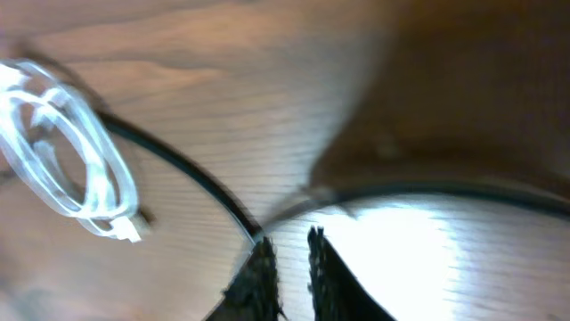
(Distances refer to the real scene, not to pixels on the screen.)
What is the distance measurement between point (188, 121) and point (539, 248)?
131 millimetres

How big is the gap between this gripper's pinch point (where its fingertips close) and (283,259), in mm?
40

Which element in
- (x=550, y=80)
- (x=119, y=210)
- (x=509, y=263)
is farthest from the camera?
(x=119, y=210)

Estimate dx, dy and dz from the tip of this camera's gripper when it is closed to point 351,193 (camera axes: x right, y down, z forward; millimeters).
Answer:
(25, -22, 10)

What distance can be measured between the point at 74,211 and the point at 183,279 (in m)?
0.10

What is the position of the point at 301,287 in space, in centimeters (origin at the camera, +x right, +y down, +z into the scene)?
(0.9, 6.0, 13.6)

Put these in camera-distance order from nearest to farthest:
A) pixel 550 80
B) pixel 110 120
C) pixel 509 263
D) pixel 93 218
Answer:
pixel 550 80
pixel 509 263
pixel 110 120
pixel 93 218

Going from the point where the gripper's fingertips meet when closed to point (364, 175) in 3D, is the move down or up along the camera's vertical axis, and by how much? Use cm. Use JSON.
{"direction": "up", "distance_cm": 2.9}

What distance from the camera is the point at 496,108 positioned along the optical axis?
0.08 m

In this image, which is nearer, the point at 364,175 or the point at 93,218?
the point at 364,175

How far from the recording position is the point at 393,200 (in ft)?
0.32

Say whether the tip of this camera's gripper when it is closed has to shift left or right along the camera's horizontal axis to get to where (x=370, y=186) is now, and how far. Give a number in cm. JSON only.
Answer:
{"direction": "right", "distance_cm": 3.1}

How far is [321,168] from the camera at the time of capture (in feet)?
0.35

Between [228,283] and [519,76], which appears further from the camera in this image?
[228,283]

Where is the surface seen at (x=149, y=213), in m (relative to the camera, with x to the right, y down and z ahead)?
(-0.077, 0.031, 0.166)

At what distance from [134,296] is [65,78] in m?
0.16

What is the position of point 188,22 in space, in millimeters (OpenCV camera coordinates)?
(-35, -51, 106)

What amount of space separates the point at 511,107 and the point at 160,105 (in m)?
0.13

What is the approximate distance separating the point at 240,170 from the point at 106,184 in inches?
3.88

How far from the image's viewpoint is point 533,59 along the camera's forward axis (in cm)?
6.9

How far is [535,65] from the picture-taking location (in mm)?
70

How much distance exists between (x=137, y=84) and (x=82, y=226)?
143 mm

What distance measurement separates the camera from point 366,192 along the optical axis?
0.10m

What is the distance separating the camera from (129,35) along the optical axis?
0.397ft

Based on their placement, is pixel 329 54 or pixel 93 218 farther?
pixel 93 218

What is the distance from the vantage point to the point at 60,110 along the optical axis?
0.16 meters

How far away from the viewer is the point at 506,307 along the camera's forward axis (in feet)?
0.32
